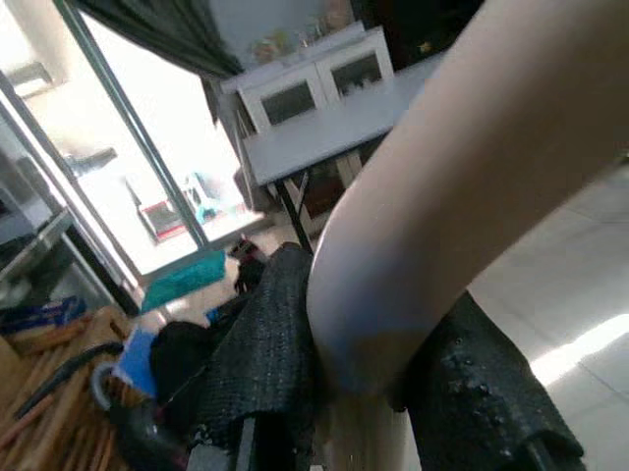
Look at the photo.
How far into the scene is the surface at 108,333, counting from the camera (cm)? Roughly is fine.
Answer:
125 centimeters
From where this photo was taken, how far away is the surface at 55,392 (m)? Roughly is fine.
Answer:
1.00 meters
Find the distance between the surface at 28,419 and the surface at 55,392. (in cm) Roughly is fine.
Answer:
7 centimeters
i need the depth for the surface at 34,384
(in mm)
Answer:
1075 millimeters
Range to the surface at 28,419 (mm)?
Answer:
941 millimeters
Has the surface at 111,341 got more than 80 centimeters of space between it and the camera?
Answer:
yes
